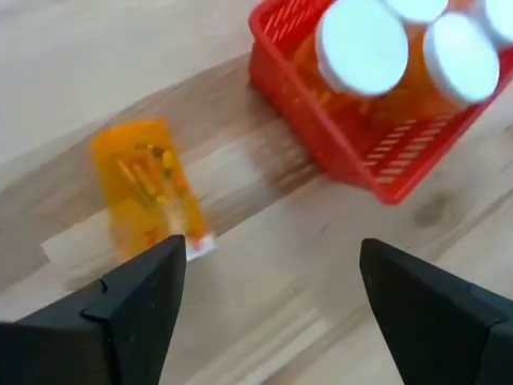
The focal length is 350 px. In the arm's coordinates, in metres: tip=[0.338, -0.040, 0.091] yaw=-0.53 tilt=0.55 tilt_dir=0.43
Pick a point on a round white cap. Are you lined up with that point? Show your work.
Round white cap: at (504, 16)
Going straight down, the gripper lands at: (215, 245)
Error right in the picture ~ 0.133 m
Error up in the picture ~ 0.116 m
Picture right, in the arm's axes = (cos(yaw), sin(yaw)) = (cos(-0.53), sin(-0.53)) = (0.863, -0.506)
Picture up, in the arm's axes = (-sin(yaw), cos(yaw)) = (0.506, 0.863)
Move = error right * picture right + error up * picture up = 0.133 * (0.863, -0.506) + 0.116 * (0.506, 0.863) = (0.173, 0.033) m
Target = tip + move = (0.338, -0.040) + (0.173, 0.033) = (0.511, -0.007) m
Length of the move = sqrt(0.173**2 + 0.033**2) = 0.176 m
Lined up (within 0.02 m)? 0.176 >= 0.02, so no
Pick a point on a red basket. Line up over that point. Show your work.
Red basket: at (381, 159)
Going straight down, the gripper lands at: (215, 245)
Error right in the picture ~ 0.093 m
Error up in the picture ~ 0.049 m
Picture right, in the arm's axes = (cos(yaw), sin(yaw)) = (cos(-0.53), sin(-0.53)) = (0.863, -0.506)
Picture up, in the arm's axes = (-sin(yaw), cos(yaw)) = (0.506, 0.863)
Move = error right * picture right + error up * picture up = 0.093 * (0.863, -0.506) + 0.049 * (0.506, 0.863) = (0.105, -0.005) m
Target = tip + move = (0.338, -0.040) + (0.105, -0.005) = (0.443, -0.045) m
Length of the move = sqrt(0.105**2 + (-0.005)**2) = 0.105 m
Lined up before moving (within 0.02 m)? 0.105 >= 0.02, so no
